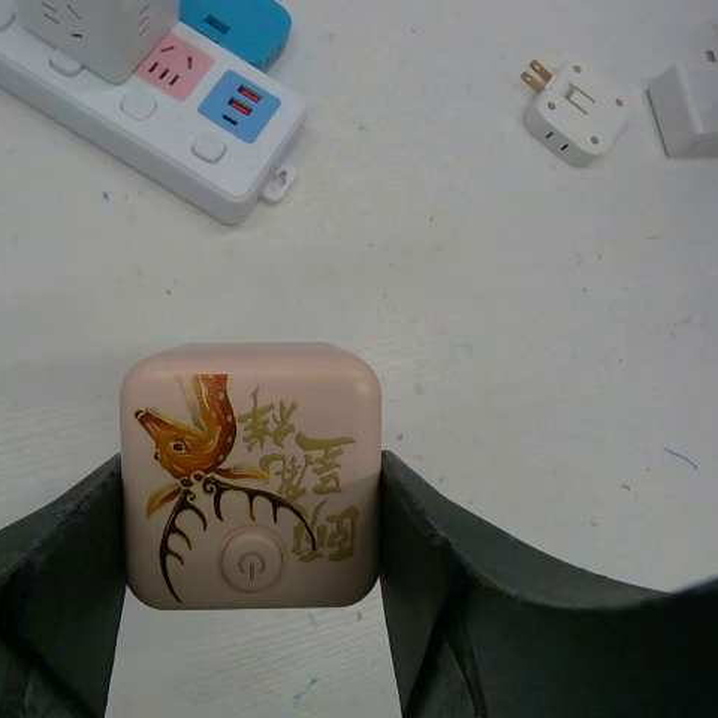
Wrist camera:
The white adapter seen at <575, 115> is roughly 2.9 in across.
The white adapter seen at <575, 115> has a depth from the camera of 14.7 in.
